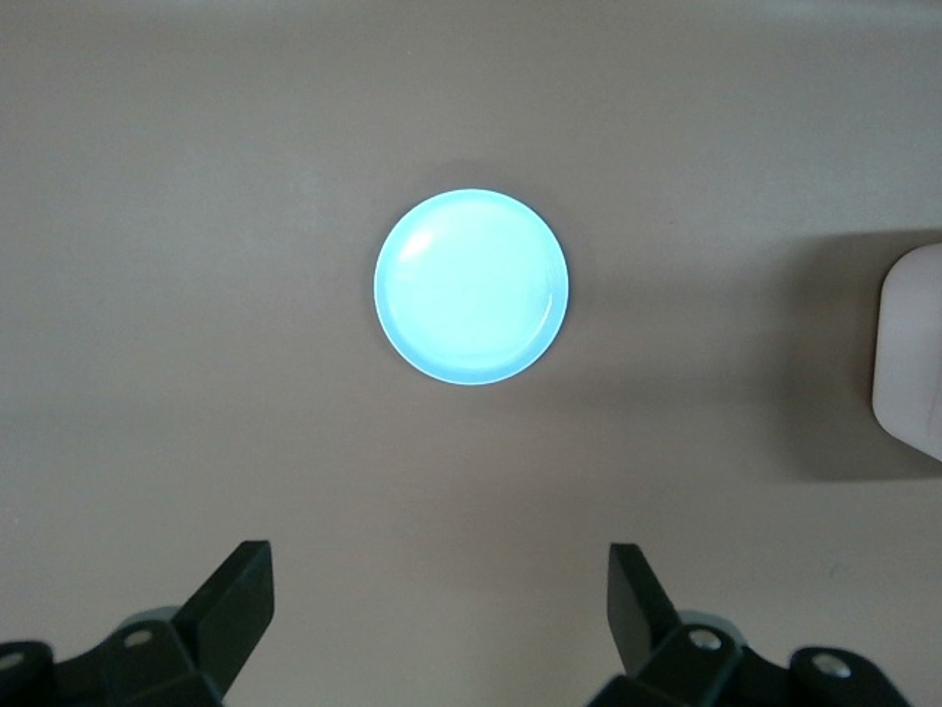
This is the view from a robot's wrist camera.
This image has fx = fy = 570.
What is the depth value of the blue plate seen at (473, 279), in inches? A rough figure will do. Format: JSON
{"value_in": 22}

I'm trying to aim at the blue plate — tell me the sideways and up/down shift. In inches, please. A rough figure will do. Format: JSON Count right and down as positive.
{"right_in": 0, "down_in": -4}

